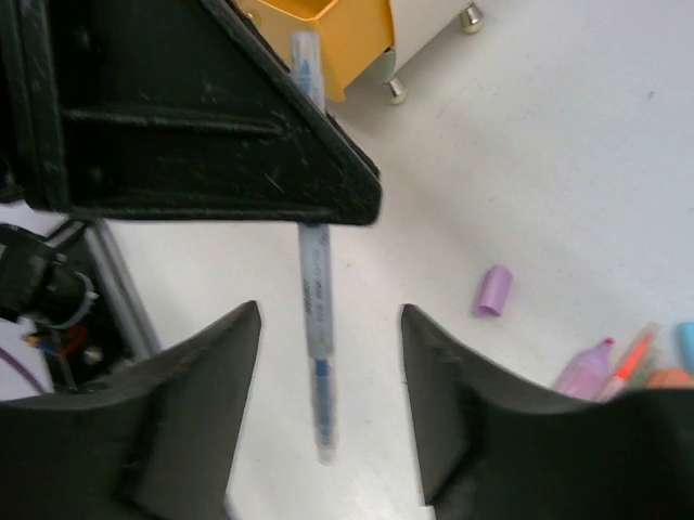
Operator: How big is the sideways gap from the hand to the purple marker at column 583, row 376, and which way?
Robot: It's 7.1 in right.
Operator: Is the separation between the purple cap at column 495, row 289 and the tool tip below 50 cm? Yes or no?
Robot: Yes
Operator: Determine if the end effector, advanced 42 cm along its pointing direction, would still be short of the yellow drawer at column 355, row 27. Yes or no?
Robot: No
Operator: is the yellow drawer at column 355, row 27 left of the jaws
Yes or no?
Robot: No
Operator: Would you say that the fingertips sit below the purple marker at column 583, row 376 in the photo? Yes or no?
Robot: No.
